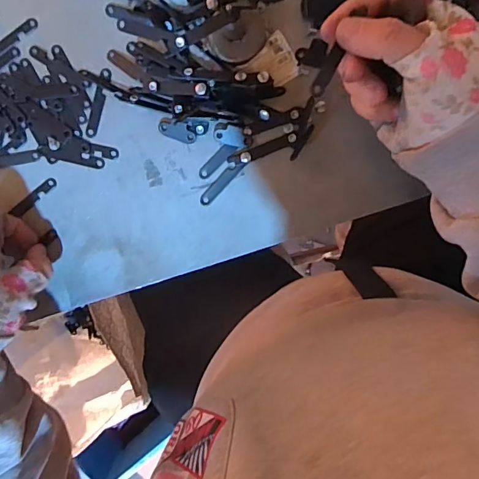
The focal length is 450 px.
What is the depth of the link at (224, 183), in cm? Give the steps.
Endpoints: (200, 203), (242, 162)
Real size ≈ 4.4 cm
Apparent size = sqrt((242 - 200)^2 + (203 - 162)^2) = 59 px
Distance from the camera = focal length * real size / apparent size = 450 * 4.4 / 59 = 33.6 cm
